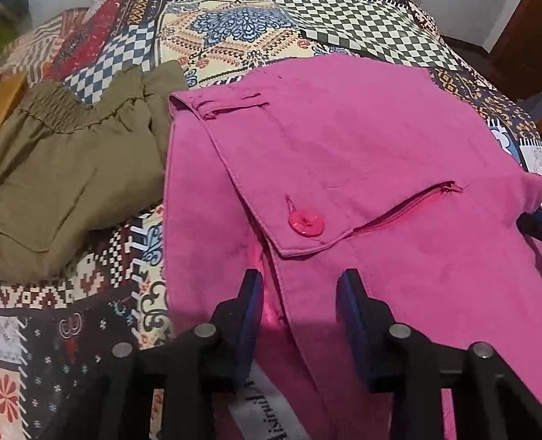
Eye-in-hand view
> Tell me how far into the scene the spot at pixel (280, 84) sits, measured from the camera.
19.4 centimeters from the camera.
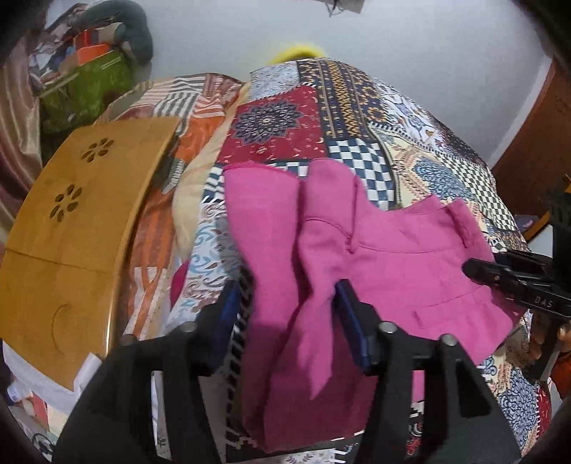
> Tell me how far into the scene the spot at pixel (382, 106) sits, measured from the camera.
38.0 centimeters from the camera.
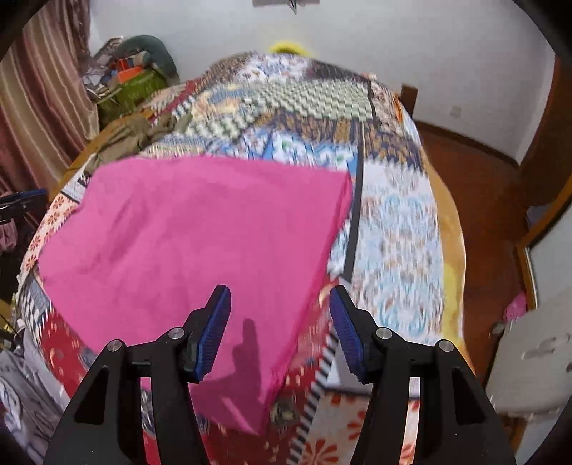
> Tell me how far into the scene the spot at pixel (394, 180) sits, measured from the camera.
24.5 centimeters from the camera.
